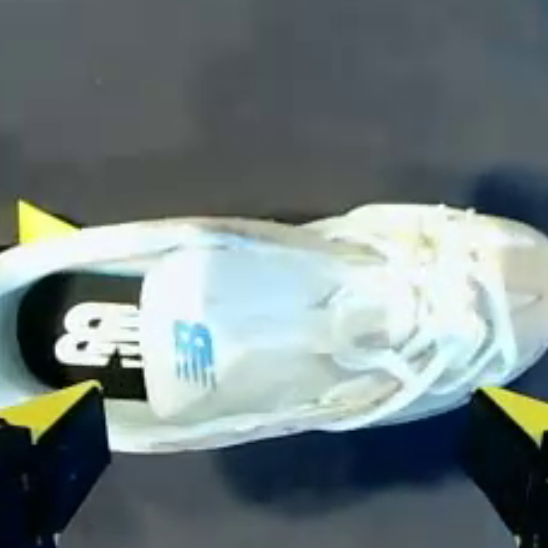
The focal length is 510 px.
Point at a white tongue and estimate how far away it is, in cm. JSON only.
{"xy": [236, 325], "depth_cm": 17.1}
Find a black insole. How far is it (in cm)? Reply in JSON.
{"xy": [75, 320], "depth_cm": 20.9}
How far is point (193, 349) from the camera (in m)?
0.166
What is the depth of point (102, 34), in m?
0.271
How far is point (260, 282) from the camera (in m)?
0.174
